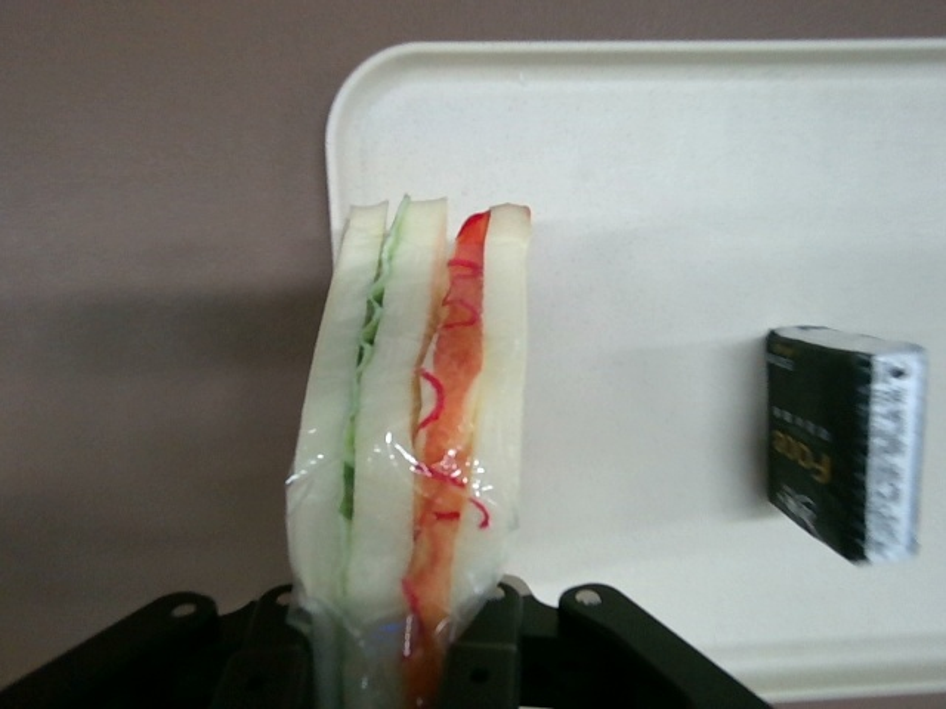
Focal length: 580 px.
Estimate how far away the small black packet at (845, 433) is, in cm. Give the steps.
Actual size ≈ 7.7 cm
Opposite edges: (845, 333), (845, 559)
Apparent size = 559 - 333 = 226 px
Distance from the camera = focal length · actual size / apparent size = 580 · 7.7 / 226 = 19.8 cm
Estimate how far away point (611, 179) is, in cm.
21.6
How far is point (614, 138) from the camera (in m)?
0.213
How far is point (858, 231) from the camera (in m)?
0.224
